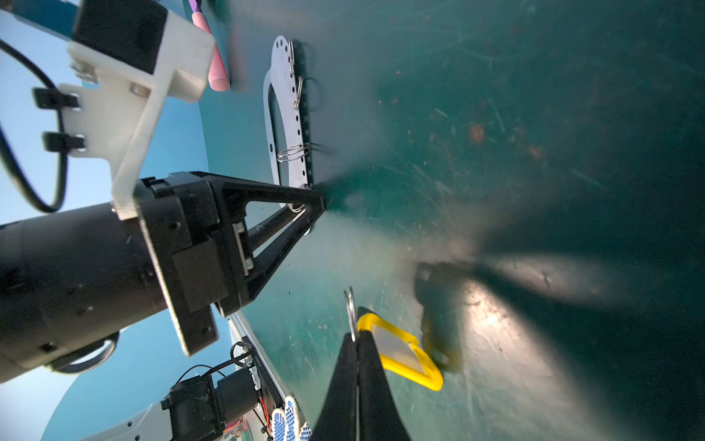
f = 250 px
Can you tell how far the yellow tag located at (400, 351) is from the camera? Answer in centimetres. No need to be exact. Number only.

11

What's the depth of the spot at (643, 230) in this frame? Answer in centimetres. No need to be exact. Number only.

6

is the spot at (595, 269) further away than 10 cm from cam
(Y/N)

N.

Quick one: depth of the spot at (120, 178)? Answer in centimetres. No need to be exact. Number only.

10

